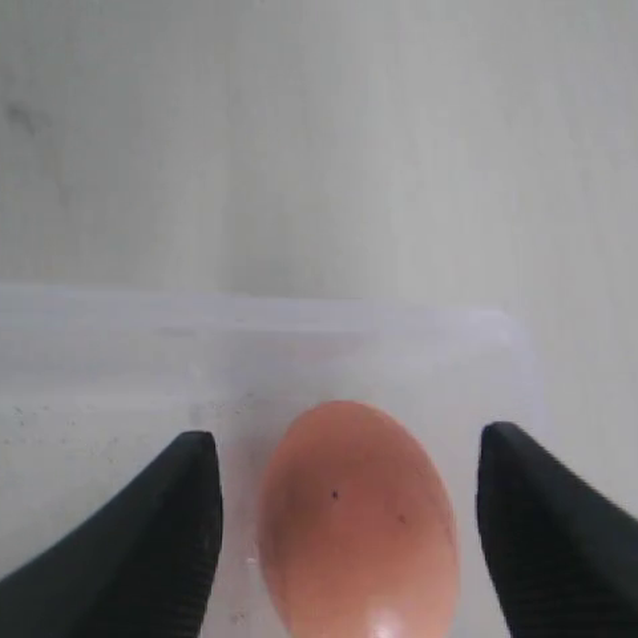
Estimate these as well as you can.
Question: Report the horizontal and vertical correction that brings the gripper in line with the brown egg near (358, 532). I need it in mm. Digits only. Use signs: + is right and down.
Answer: (+2, +13)

